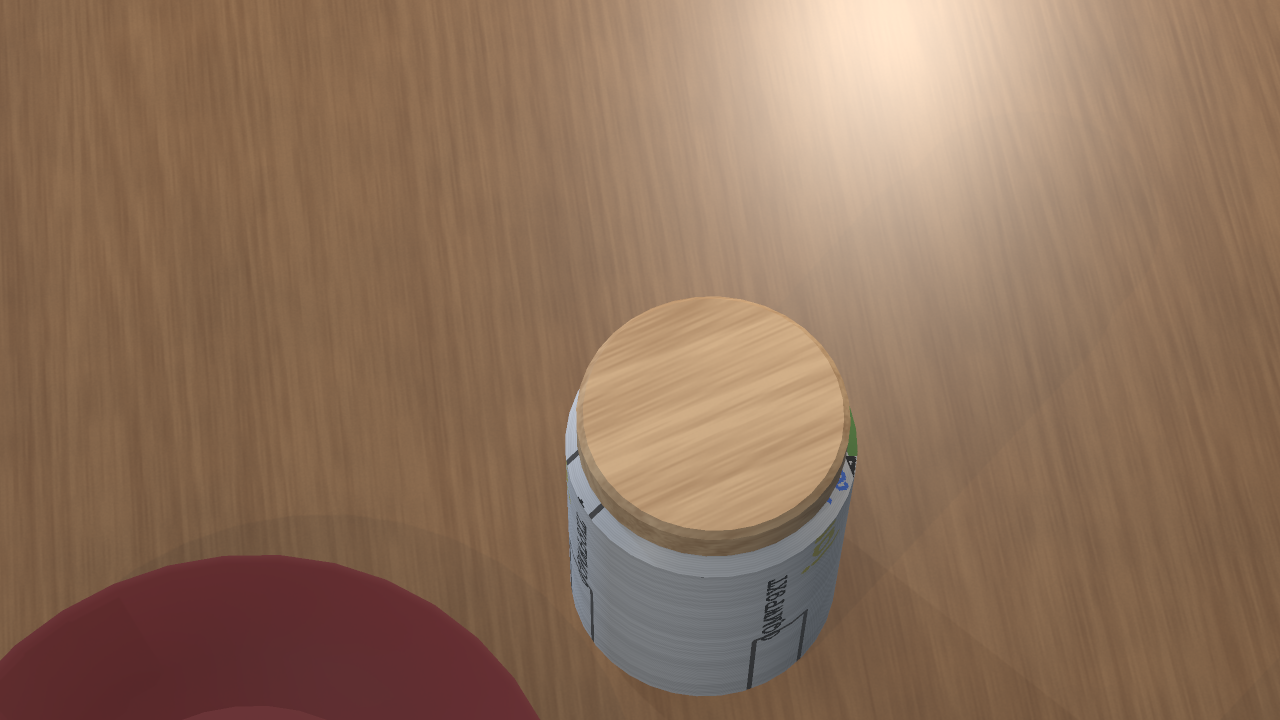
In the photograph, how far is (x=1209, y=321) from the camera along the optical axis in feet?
3.014

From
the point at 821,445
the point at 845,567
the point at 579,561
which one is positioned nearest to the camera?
the point at 821,445

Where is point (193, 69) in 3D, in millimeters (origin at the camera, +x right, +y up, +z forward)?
(-162, 106, 966)

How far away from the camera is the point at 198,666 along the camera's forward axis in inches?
33.27

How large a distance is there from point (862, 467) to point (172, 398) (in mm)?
234

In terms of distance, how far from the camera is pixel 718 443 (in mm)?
762

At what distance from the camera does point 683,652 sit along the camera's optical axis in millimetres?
815

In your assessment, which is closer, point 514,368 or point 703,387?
point 703,387

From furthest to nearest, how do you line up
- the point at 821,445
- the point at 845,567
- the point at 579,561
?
the point at 845,567 → the point at 579,561 → the point at 821,445

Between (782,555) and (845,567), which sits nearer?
(782,555)

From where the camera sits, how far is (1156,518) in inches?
34.75

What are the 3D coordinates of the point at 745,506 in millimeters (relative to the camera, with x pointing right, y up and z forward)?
(30, -41, 752)

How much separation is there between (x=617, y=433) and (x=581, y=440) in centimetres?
1.1

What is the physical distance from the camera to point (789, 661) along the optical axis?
84.5 centimetres

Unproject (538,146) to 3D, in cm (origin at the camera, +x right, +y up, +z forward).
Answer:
(-3.6, 7.6, 95.1)

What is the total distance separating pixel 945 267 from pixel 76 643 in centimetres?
32.2

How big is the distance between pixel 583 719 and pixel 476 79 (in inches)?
9.83

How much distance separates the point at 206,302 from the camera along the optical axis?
92.0cm

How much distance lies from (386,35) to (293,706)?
0.865 ft

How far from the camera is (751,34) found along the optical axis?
97.5 centimetres

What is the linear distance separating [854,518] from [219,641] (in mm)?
211

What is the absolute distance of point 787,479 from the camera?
756 mm

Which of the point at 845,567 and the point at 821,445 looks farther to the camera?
the point at 845,567
